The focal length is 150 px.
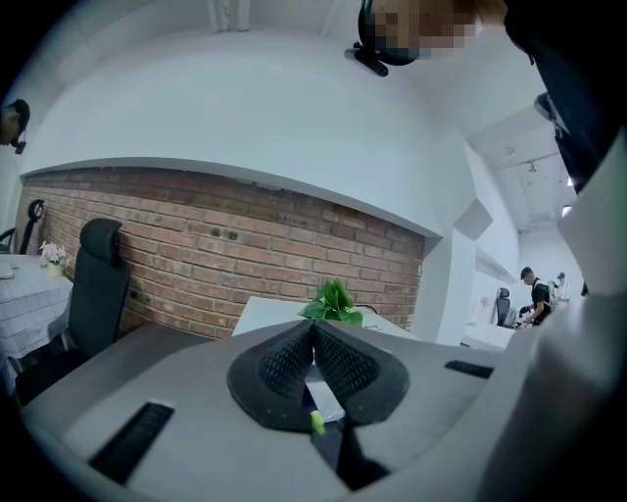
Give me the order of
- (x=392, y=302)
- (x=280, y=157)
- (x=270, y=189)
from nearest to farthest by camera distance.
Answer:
(x=280, y=157), (x=270, y=189), (x=392, y=302)

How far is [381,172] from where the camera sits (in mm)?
576

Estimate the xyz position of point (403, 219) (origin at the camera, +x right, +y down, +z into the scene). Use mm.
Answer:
(418, -141, 611)

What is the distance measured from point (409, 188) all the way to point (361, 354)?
806 millimetres

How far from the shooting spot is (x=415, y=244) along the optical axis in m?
0.797

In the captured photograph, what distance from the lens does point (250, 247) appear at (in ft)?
1.824

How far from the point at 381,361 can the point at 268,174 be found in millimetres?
539

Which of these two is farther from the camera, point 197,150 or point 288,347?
point 197,150

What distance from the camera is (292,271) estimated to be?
596mm

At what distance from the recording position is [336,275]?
648mm

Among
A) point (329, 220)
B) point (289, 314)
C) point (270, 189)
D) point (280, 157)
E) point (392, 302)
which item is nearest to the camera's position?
point (289, 314)

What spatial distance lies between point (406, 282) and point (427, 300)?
0.598 feet

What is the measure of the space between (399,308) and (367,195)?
64.9cm

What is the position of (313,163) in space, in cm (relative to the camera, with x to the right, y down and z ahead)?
(0.3, -31.5, 49.3)

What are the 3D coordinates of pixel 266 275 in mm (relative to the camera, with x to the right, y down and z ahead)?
(-181, 101, 569)

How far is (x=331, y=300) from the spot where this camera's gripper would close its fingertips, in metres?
0.224

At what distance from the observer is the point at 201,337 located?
1.535 feet

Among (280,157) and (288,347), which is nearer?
(288,347)

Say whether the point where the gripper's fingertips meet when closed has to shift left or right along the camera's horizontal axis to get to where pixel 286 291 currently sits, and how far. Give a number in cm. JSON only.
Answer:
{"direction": "left", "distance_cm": 11.3}

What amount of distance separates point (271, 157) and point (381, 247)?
644 mm

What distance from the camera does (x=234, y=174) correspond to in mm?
475

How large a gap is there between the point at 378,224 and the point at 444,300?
56.5cm

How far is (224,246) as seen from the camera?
1.739ft

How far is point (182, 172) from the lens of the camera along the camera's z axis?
474mm

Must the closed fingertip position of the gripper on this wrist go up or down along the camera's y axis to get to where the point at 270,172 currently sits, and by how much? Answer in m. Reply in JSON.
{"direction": "up", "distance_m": 0.314}

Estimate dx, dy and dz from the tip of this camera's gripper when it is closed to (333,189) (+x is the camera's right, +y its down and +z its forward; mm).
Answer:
(69, -271, 401)
